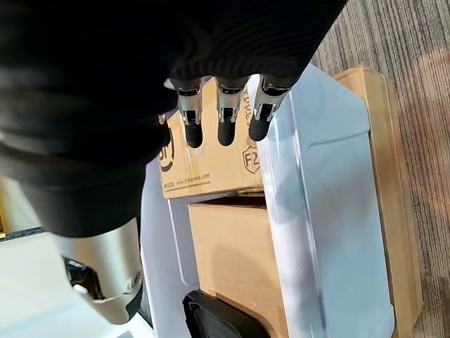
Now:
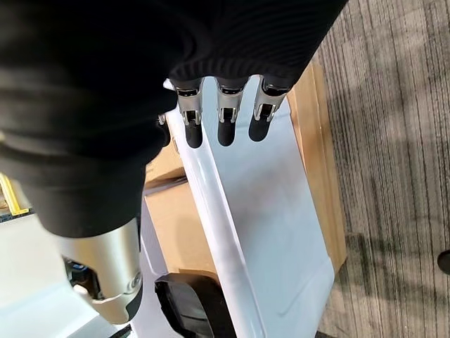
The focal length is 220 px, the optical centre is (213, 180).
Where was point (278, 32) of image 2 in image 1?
on the gripper
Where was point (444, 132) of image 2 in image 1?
out of view
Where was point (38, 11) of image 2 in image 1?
on the gripper
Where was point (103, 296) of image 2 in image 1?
on the gripper
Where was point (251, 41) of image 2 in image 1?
on the gripper
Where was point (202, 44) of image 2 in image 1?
on the gripper
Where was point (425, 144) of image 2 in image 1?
out of view
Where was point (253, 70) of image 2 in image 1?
on the gripper
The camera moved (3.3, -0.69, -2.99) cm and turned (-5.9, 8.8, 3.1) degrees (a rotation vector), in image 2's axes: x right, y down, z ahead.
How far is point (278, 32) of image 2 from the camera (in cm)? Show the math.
Match in image 1: it moves with the camera, so can't triangulate
Estimated depth ≈ 6.1 cm
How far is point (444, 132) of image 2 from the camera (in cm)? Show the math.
Match in image 1: out of view, so can't triangulate
Estimated depth ≈ 40.2 cm
